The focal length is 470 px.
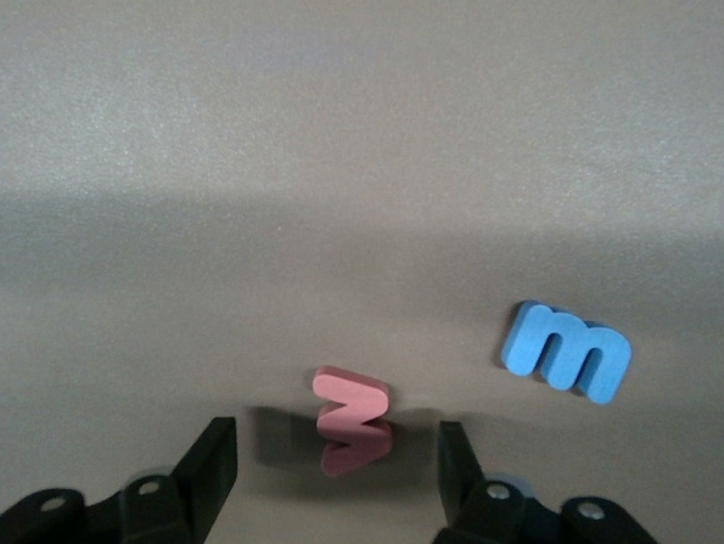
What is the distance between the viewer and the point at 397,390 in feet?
0.520

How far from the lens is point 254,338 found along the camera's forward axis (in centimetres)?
15.8

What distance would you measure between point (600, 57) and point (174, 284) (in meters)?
0.152

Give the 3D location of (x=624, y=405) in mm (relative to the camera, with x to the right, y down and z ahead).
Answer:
(88, 45, 155)

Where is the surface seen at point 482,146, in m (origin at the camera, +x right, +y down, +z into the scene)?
(0.037, -0.039, 0.146)

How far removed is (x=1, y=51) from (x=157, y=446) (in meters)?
0.138

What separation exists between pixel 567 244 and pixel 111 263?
149 mm

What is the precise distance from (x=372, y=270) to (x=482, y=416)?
0.062 m

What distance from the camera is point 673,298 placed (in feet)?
0.491

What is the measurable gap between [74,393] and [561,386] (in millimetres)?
165

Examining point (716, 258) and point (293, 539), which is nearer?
point (716, 258)

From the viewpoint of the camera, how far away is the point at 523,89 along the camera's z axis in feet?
0.469

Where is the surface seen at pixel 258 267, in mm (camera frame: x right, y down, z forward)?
(-34, -2, 155)

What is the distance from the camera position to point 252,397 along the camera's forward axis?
0.161m

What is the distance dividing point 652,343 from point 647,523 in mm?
65

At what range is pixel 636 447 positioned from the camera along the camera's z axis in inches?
6.19

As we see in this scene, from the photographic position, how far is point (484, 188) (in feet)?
0.485

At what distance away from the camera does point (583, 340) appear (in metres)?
0.145

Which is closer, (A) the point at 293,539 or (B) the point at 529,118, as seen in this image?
(B) the point at 529,118

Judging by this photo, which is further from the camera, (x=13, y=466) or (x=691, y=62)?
(x=13, y=466)

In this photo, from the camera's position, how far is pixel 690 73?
140 mm
